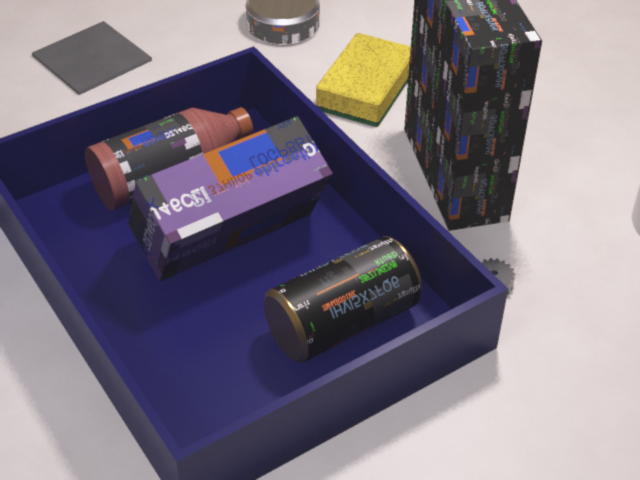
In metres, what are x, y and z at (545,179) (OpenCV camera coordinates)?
(0.224, -0.060, 1.072)

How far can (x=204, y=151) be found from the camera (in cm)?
102.9

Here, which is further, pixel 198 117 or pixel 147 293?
pixel 198 117

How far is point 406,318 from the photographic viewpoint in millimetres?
938

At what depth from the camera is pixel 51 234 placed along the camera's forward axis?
1.009 meters

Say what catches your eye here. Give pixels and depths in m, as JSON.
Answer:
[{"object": "tile", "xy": [91, 57], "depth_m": 1.206}]

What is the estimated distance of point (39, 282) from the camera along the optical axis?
3.116 feet

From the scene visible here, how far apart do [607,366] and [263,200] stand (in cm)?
32.3

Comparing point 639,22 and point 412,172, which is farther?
point 639,22

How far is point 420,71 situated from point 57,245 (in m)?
0.379

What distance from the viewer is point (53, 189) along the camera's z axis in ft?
3.455

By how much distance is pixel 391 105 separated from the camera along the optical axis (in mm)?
1150

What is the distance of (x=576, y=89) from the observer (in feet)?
3.862

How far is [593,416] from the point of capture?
2.852 ft

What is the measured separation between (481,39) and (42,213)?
0.445 m

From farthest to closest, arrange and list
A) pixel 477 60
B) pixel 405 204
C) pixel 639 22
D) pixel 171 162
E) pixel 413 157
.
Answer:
pixel 639 22
pixel 413 157
pixel 171 162
pixel 405 204
pixel 477 60

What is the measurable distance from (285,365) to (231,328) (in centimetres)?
6.2

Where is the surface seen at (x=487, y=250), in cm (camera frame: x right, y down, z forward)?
(15.6, 1.0, 100.2)
